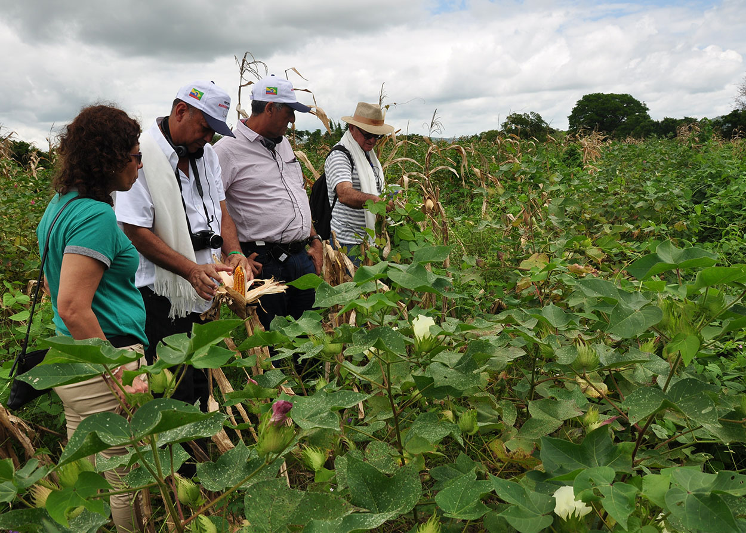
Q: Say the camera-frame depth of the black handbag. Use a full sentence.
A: The range from the camera to the black handbag is 2.14 meters.
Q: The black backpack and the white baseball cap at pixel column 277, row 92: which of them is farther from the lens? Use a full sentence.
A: Depth comparison of the black backpack and the white baseball cap at pixel column 277, row 92: the farther is the black backpack.
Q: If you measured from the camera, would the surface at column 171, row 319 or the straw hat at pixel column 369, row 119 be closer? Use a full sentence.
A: Of the surface at column 171, row 319 and the straw hat at pixel column 369, row 119, the shallower in depth is the surface at column 171, row 319.
